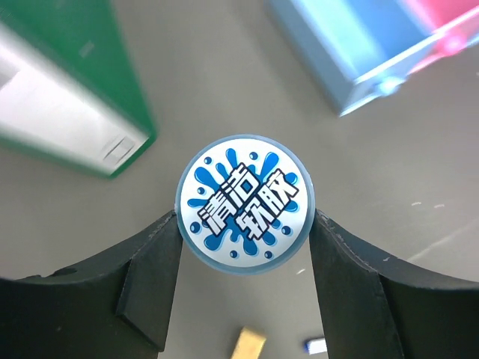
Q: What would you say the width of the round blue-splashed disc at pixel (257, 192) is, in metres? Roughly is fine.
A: 0.06
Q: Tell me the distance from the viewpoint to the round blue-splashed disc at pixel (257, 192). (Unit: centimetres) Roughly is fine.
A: 13
